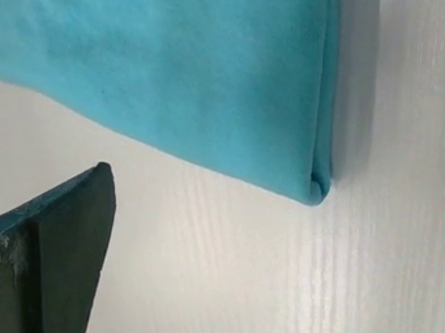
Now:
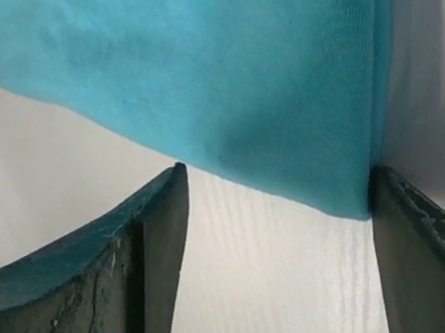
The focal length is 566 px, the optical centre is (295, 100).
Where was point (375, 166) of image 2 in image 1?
moved
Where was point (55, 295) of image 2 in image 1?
on the gripper
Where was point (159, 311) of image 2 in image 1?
on the gripper
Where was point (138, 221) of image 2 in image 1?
on the gripper
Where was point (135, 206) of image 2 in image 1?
on the gripper
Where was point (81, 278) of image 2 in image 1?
on the gripper
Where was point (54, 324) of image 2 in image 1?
on the gripper
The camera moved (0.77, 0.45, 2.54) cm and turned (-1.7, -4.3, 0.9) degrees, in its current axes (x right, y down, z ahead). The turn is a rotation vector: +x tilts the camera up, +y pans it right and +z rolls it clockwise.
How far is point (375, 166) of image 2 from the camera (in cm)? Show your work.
Match in image 1: it moved, so can't triangulate
Estimated depth ≈ 14.4 cm
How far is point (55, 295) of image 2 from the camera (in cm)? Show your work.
Match in image 1: it moves with the camera, so can't triangulate
Estimated depth ≈ 6.8 cm
